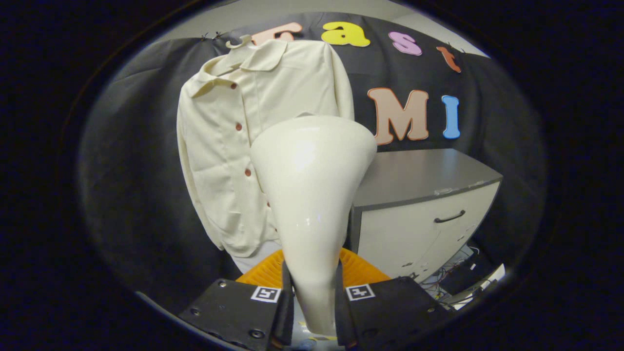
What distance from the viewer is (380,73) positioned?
0.525 meters

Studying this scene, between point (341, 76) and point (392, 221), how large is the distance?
39.0 centimetres

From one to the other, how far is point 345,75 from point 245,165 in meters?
0.314

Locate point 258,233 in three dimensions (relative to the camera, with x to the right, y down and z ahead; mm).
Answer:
(-155, 168, 377)

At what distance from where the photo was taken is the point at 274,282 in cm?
7.7

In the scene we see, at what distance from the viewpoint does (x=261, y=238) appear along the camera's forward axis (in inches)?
15.12

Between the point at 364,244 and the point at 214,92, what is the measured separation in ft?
1.767

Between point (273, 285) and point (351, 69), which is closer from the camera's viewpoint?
point (273, 285)

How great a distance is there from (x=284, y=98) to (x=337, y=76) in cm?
12.3

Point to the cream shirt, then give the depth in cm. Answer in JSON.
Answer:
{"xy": [229, 146], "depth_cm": 28.7}

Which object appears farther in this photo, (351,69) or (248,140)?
(351,69)

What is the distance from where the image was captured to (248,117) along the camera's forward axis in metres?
0.263

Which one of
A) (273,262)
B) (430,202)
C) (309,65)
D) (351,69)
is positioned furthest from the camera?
(351,69)

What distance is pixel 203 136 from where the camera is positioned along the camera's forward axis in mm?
270

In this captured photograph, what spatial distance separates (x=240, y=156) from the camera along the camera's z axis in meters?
0.299

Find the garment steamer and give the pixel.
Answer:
(312, 195)

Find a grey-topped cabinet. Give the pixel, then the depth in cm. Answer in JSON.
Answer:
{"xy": [424, 204], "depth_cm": 30.3}

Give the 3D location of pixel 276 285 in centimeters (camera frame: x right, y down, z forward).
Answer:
(-2.5, 7.7, 7.4)

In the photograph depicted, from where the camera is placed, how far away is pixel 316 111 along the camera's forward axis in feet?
0.893

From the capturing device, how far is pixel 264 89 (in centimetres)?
24.4
